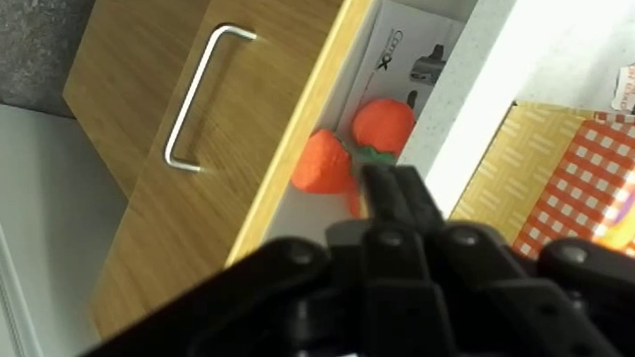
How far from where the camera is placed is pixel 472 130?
0.434m

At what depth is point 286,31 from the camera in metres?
0.411

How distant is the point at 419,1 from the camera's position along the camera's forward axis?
22.16 inches

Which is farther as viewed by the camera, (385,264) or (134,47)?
(134,47)

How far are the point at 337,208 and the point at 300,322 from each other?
1.585 feet

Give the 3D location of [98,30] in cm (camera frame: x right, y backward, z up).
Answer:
(-34.3, -98.3, 23.1)

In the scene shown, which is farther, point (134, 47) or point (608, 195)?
point (134, 47)

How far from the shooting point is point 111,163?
861 millimetres

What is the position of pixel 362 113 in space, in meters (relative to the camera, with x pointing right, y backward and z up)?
(0.040, -0.580, 0.058)

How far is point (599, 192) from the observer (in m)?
0.365

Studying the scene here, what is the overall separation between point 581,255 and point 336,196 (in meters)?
0.473

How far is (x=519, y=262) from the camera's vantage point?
13.1 cm

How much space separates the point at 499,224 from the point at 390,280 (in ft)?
1.065

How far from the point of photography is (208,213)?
443 millimetres

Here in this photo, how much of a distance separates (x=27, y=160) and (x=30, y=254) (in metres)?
0.281

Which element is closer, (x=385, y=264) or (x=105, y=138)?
(x=385, y=264)

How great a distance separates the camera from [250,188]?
413 millimetres
